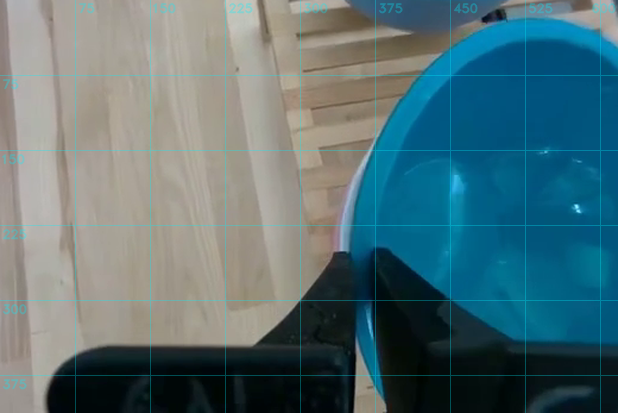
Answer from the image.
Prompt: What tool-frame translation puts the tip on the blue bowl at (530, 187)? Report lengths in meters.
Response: Right: 0.084 m, up: 0.002 m, forward: 0.065 m.

